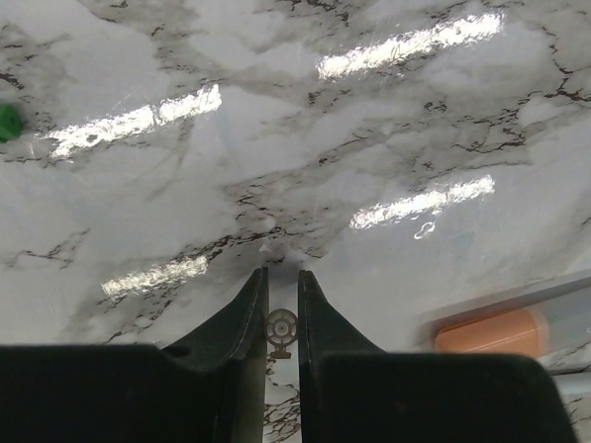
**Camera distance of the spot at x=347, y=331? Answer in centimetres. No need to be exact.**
9 centimetres

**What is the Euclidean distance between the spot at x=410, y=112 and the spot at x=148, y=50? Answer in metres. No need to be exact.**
0.09 metres

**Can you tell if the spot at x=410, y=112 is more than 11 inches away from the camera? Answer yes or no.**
no

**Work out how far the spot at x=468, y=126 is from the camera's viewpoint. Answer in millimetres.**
140 millimetres

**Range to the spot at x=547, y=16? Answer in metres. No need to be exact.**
0.13 metres

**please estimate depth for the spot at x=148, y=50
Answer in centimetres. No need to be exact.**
12 centimetres

